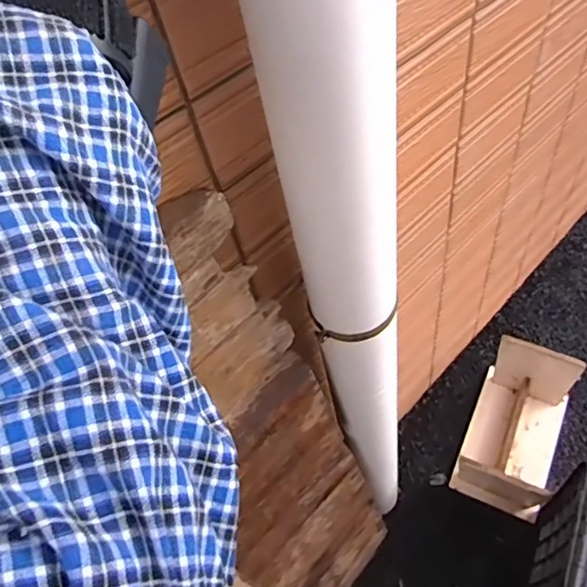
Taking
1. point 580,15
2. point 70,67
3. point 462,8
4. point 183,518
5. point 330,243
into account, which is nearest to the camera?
point 183,518

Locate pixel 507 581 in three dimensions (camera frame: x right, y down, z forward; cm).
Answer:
(48.3, 65.0, 121.2)

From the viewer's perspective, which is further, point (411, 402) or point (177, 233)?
point (411, 402)

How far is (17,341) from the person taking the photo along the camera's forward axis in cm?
16.8

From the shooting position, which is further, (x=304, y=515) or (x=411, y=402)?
(x=411, y=402)

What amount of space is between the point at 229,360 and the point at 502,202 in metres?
0.779

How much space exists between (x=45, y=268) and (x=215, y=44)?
31.5cm

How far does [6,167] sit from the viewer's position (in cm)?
18.5

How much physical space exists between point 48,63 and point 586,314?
5.353ft

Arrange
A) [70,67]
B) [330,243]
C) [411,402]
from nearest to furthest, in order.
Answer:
1. [70,67]
2. [330,243]
3. [411,402]

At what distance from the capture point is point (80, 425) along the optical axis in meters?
0.160

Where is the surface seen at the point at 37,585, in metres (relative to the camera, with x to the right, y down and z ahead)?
(-0.061, 0.071, 0.143)

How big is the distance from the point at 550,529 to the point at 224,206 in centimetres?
102.4

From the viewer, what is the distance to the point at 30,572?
0.143 m

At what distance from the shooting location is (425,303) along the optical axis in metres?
1.115

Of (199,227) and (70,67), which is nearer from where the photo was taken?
(70,67)

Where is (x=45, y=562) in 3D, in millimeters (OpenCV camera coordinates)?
(-61, 67, 147)

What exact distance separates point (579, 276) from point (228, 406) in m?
1.365

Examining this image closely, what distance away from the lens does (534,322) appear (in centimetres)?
154.4

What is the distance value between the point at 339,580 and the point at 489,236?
800 millimetres

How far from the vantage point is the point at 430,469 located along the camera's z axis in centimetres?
136.9

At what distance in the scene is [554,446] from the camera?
1341mm

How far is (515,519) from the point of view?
1268 millimetres
